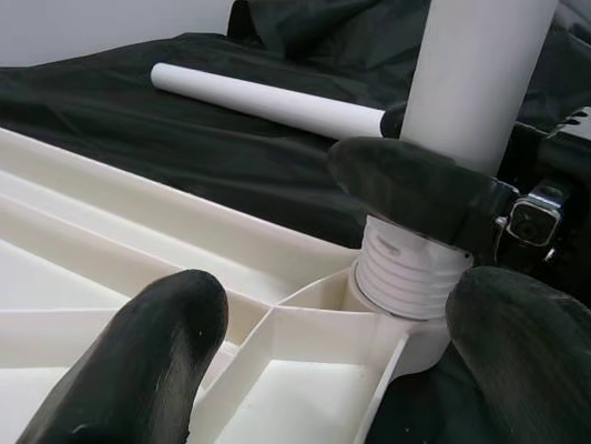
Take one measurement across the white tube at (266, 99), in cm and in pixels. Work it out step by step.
Actual size ≈ 3.0 cm
Edge pixels: (262, 118), (269, 87)
Size in pixels = √((269 - 262)² + (118 - 87)²) = 32 px
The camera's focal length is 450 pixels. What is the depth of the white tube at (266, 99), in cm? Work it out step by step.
Depth = focal length · actual size / size in pixels = 450 · 3.0 / 32 = 42.2 cm
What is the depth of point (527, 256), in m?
0.143
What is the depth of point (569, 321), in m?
0.070
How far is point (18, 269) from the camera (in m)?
0.258
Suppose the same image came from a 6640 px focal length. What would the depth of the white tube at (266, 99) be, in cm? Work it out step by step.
Depth = focal length · actual size / size in pixels = 6640 · 3.0 / 32 = 622.5 cm
